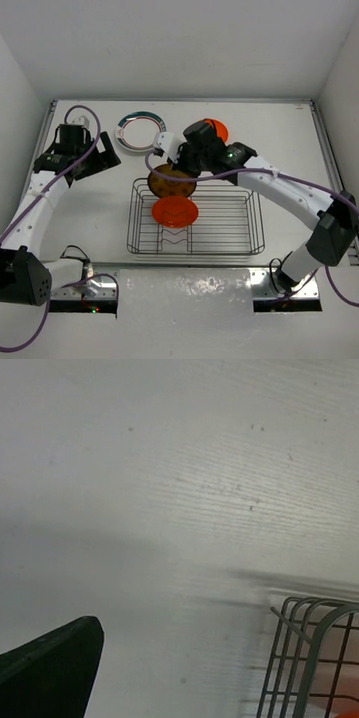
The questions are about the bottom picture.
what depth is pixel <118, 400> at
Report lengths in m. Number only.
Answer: 0.300
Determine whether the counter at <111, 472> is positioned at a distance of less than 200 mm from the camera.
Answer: No
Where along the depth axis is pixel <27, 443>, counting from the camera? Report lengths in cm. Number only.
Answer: 29.4
